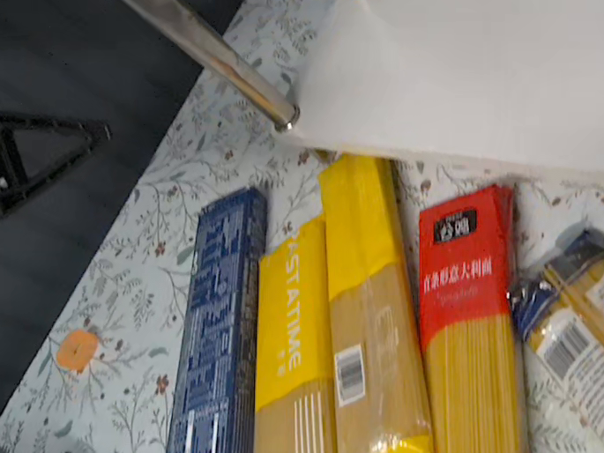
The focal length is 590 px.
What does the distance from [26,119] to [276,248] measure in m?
0.265

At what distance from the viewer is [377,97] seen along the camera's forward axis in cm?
52.2

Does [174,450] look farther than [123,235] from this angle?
No

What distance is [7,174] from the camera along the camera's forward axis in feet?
1.383

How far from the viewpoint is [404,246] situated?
50.0 cm

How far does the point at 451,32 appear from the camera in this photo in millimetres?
495

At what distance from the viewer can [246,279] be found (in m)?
0.600

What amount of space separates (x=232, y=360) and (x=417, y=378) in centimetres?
18.8

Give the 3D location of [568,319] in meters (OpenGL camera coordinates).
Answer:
(0.174, -0.058, -0.368)

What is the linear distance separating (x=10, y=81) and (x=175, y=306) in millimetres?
346

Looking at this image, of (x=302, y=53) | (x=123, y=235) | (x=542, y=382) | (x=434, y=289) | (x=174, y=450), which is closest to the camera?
(x=542, y=382)

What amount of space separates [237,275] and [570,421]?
13.08 inches

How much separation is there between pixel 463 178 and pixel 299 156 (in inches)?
8.60

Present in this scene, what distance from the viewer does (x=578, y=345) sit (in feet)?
1.171

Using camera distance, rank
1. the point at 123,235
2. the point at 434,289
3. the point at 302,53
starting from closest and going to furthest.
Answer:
1. the point at 434,289
2. the point at 302,53
3. the point at 123,235

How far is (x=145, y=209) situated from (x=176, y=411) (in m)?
0.315

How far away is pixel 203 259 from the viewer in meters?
0.643

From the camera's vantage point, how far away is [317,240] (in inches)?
21.88

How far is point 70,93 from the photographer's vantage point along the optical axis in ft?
2.816

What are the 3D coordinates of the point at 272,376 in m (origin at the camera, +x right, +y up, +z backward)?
(-0.018, -0.114, -0.525)

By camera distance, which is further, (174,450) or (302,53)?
(302,53)

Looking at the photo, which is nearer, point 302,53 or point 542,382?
point 542,382

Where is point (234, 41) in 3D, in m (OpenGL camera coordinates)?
(-0.088, 0.249, -0.877)
